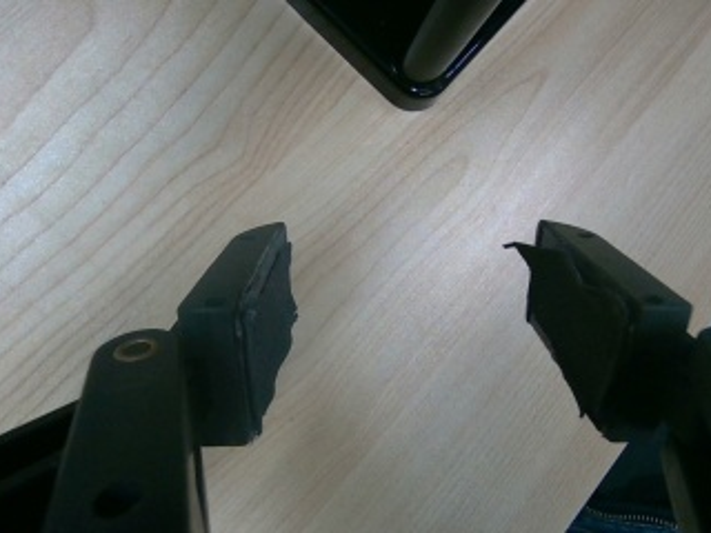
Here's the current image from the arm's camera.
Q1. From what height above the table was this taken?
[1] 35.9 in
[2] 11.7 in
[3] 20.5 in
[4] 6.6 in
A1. 4

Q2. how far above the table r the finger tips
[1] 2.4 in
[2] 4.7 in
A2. 1

